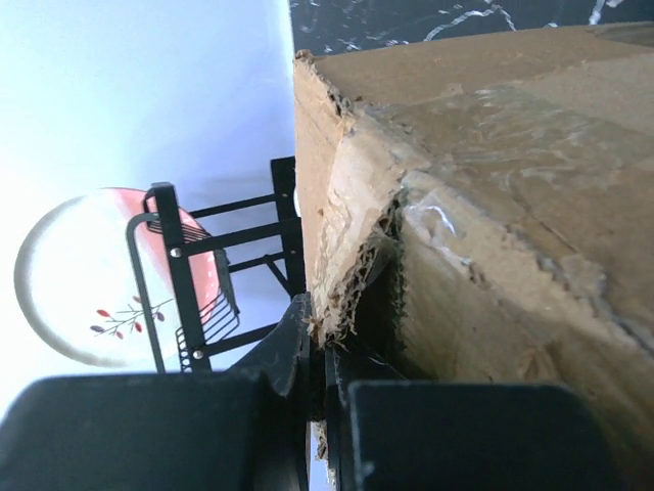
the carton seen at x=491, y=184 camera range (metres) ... 0.065
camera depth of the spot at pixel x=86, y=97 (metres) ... 0.551
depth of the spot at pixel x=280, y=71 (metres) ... 0.651
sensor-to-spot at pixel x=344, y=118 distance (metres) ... 0.088
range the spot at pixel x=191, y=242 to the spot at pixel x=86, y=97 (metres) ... 0.369
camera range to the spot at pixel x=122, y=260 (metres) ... 0.452
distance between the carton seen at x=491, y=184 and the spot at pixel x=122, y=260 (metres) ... 0.469
